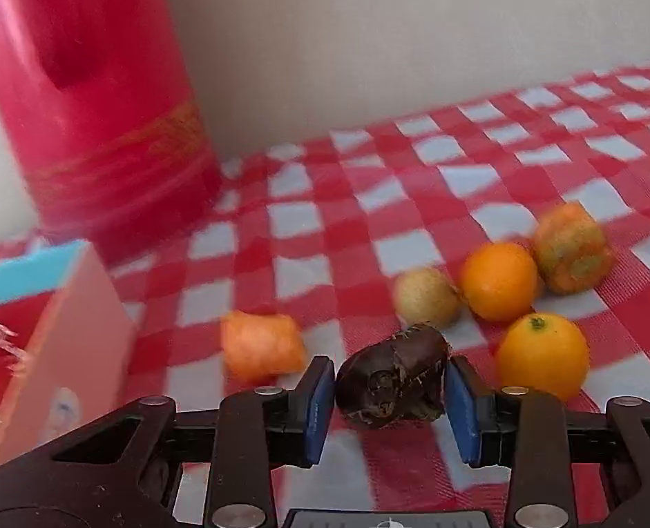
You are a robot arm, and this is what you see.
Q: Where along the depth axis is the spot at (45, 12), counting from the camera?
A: about 23.2 cm
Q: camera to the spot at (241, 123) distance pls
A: about 43.7 cm
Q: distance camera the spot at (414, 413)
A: about 13.5 cm
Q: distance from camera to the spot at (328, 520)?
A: about 6.3 cm
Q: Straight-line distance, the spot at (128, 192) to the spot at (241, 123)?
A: about 15.9 cm
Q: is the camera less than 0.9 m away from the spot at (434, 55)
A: yes
